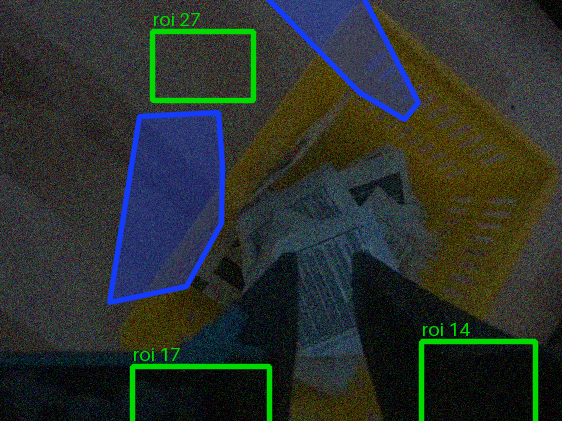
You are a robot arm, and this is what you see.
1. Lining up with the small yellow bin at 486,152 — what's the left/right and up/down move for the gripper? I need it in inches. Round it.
3 inches right; 1 inch up
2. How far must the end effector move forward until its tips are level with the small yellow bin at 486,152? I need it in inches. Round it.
about 3 inches
